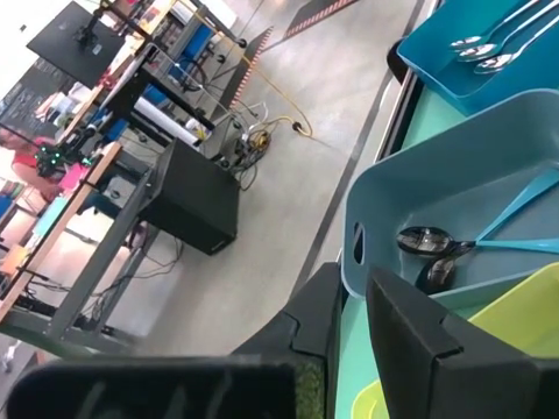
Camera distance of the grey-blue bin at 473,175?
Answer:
approx. 36.6 cm
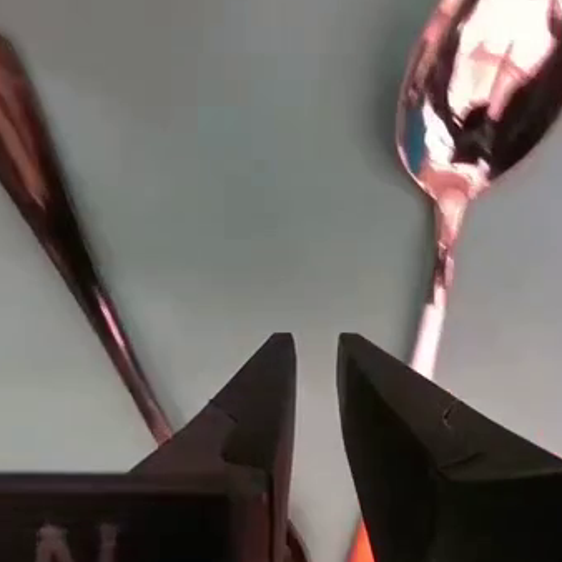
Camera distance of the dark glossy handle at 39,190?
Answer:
approx. 12.0 cm
